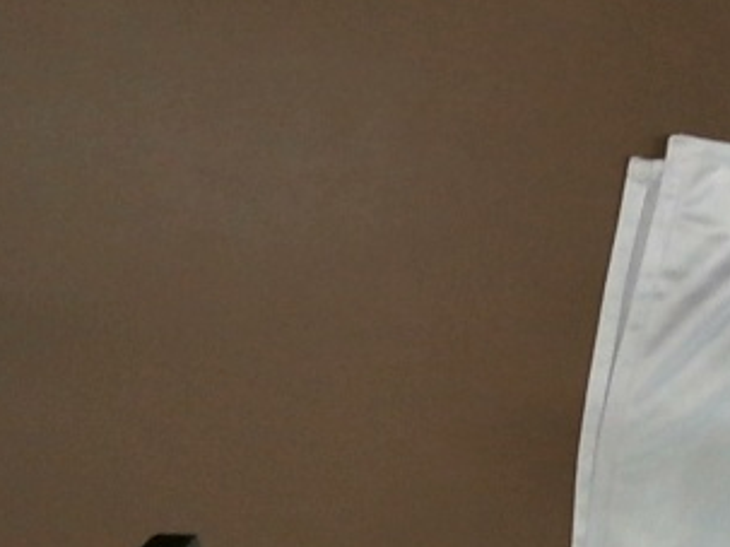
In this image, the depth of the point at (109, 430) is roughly 530 millimeters.
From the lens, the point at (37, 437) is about 536 millimeters away.
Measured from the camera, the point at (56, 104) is 527 millimeters away.
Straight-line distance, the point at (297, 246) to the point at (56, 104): 148 millimeters.
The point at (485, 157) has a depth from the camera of 494 millimeters.
